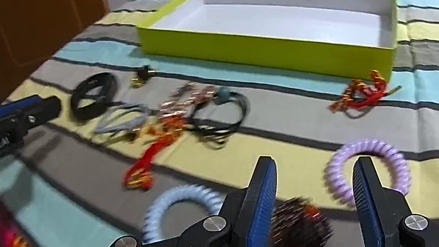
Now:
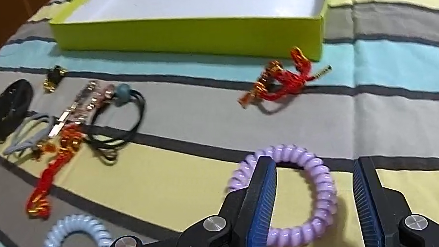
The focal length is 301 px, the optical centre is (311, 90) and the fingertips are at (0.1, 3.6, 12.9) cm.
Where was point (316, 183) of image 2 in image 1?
[394, 166]
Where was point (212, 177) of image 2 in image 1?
[313, 161]
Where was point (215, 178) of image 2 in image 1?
[316, 162]
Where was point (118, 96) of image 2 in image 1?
[219, 95]
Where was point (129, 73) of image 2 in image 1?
[223, 79]
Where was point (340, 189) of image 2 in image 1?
[413, 172]
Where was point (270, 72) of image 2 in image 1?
[355, 87]
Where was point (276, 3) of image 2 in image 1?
[346, 34]
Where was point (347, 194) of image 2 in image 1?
[416, 175]
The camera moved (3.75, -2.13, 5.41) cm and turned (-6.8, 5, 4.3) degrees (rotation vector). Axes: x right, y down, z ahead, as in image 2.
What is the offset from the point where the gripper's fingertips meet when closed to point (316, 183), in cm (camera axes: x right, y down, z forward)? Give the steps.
In image 1: (394, 166)
Lens distortion: small
Without the rotation = (394, 166) rotated by (6.8, -5, -4.3) degrees = (369, 123)
Shift in y = 123 - 183 = -60 px
Pixels from centre = 123 - 90 = 33 px
Depth = (focal length * move down - pixels from centre * move ahead) / shift = (301 * (-2.13) - 33 * 5.41) / (-60) = (-641.13 - 178.53) / (-60) = -819.66 / (-60) = 13.7 cm
Right of the camera: about 0.2 cm
Down from the camera: about 4.4 cm
Offset = (right, down, depth) - fingertips = (0.2, 4.4, 13.7) - (0.1, 3.6, 12.9) = (0.1, 0.8, 0.8) cm
Would closing now pinch that exact spot? maybe
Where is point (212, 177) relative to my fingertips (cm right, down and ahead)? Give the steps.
In image 1: (313, 161)
Lens distortion: too large to triangulate
Depth by eye: about 14.5 cm
Right of the camera: about -5.1 cm
Down from the camera: about 4.5 cm
Offset = (right, down, depth) - fingertips = (-5.1, 4.5, 14.5) - (0.1, 3.6, 12.9) = (-5.2, 0.9, 1.6) cm
Would closing now pinch that exact spot? no
